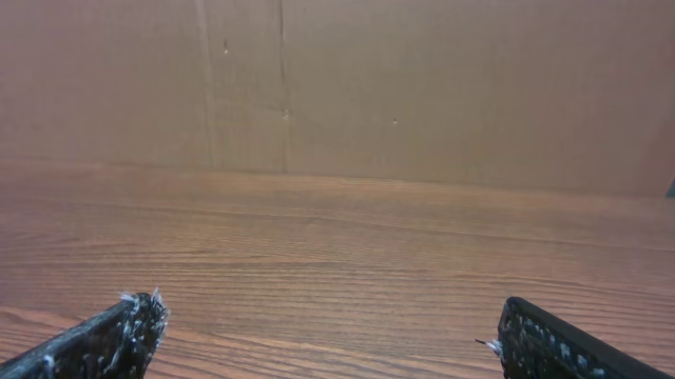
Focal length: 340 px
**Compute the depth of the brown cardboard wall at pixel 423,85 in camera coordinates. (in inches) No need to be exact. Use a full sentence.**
The brown cardboard wall at pixel 423,85 is at a depth of 22 in.

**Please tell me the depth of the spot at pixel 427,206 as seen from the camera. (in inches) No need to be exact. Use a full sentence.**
The depth of the spot at pixel 427,206 is 21 in.

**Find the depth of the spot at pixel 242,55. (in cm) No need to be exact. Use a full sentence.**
The depth of the spot at pixel 242,55 is 58 cm.

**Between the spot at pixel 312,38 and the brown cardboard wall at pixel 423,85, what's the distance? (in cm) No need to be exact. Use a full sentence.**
The distance from the spot at pixel 312,38 to the brown cardboard wall at pixel 423,85 is 20 cm.

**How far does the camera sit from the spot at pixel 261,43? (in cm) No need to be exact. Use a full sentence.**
From the lens, the spot at pixel 261,43 is about 57 cm away.

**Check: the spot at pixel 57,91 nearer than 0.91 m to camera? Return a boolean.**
True

